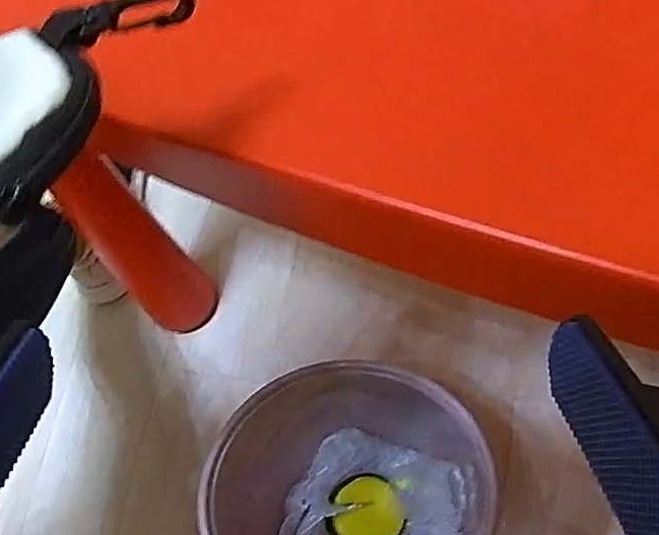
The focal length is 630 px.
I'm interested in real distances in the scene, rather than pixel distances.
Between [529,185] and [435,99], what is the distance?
53 millimetres

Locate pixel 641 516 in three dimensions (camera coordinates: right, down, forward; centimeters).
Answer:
(4.6, 3.9, 8.1)

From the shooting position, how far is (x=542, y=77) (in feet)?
0.752

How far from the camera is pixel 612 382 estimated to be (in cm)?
9.3

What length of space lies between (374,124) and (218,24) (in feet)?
0.348

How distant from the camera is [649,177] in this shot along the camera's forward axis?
199 mm

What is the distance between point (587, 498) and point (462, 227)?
0.541 meters

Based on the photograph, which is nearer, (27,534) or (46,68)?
(46,68)

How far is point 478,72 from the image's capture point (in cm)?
23.7

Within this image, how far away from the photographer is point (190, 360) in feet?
2.552

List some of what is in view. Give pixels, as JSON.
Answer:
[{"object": "clear bin", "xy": [347, 497]}]

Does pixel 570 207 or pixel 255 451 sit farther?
pixel 255 451

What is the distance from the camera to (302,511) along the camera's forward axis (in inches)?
22.82

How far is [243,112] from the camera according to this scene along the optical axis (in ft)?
0.830

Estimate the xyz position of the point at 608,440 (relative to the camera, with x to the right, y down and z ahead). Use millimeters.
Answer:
(45, 30, 93)

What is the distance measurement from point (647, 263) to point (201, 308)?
654mm

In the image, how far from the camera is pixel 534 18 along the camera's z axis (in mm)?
245

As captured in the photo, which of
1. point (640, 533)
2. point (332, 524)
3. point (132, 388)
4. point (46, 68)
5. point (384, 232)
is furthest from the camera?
point (132, 388)
